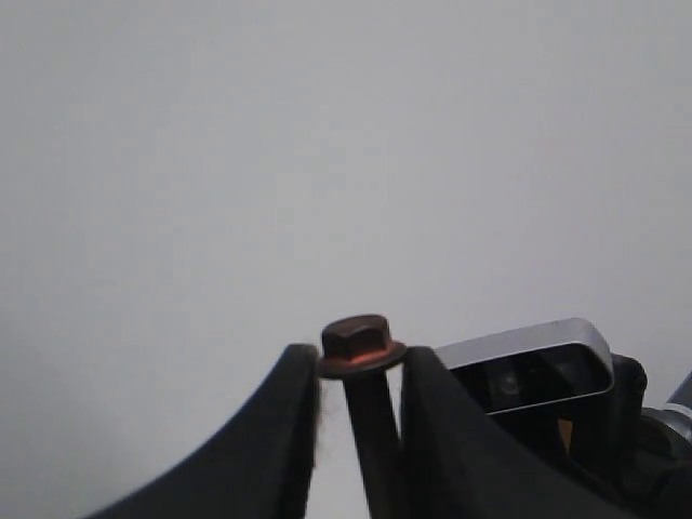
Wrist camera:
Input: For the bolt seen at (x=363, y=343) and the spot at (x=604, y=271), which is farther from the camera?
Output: spot at (x=604, y=271)
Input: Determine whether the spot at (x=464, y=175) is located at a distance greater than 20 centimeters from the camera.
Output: yes
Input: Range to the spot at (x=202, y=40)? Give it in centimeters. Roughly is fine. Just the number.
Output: 62
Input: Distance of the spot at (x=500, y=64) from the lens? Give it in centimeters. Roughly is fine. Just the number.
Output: 56
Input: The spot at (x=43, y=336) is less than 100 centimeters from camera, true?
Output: yes
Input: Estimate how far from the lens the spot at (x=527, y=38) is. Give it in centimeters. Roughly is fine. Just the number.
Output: 55
